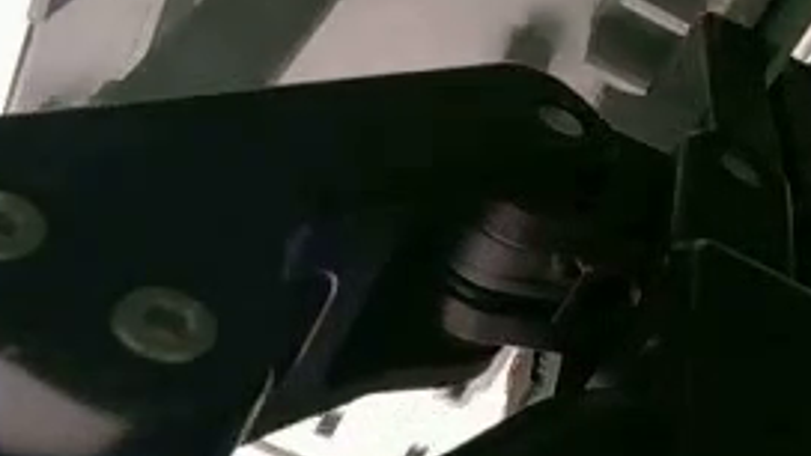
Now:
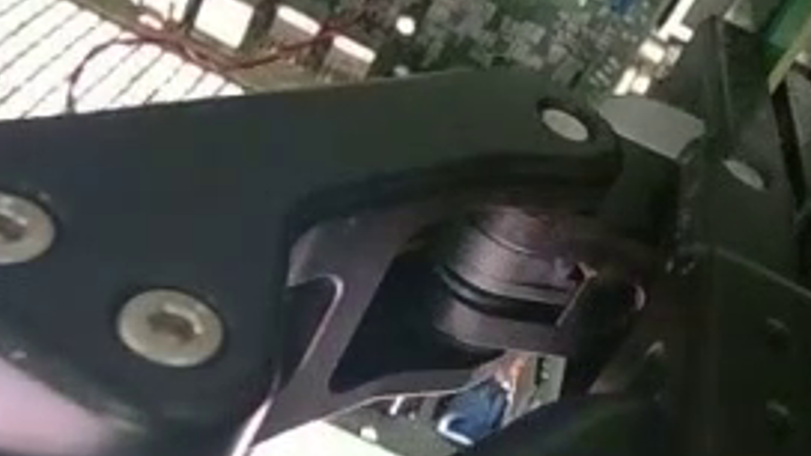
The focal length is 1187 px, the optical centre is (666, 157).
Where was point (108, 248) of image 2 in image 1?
on the gripper
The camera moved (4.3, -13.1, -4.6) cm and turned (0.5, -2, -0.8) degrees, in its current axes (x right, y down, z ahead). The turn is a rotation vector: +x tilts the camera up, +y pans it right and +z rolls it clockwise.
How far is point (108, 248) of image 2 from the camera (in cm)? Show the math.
In image 1: it moves with the camera, so can't triangulate
Depth by eye ≈ 7.7 cm
